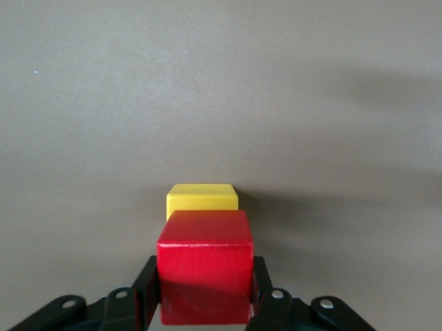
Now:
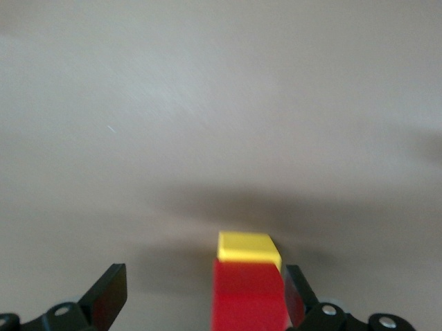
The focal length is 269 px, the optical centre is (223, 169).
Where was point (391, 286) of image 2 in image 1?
[375, 232]
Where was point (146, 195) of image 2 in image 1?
[86, 149]
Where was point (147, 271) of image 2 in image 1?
[96, 237]
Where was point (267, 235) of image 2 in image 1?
[230, 185]
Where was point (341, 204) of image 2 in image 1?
[311, 142]
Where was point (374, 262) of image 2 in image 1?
[354, 206]
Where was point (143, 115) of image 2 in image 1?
[74, 55]
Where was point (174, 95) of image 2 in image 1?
[107, 29]
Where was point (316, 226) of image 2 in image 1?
[284, 169]
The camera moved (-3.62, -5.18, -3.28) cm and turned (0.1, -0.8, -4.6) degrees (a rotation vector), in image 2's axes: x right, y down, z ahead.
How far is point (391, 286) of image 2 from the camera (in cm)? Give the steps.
In image 1: (375, 232)
Lens distortion: small
Corrected for the turn = (375, 232) rotated by (-0.1, 0.8, 4.6) degrees = (374, 245)
Shift in y = 245 − 286 = -41 px
Pixels from centre = 245 − 169 = 76 px
Depth = (focal length × move down − pixels from centre × move ahead) / shift = (269 × (-5.18) − 76 × (-3.28)) / (-41) = (-1393.42 − (-249.28)) / (-41) = -1144.14 / (-41) = 27.9 cm
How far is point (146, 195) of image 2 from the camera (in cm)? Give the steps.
In image 1: (86, 149)
Lens distortion: small
Corrected for the turn = (86, 149) rotated by (-0.1, 0.8, 4.6) degrees = (93, 139)
Shift in y = 139 − 195 = -56 px
Pixels from centre = 139 − 169 = -30 px
Depth = (focal length × move down − pixels from centre × move ahead) / shift = (269 × (-5.18) − (-30) × (-3.28)) / (-56) = (-1393.42 − 98.4) / (-56) = -1491.82 / (-56) = 26.6 cm
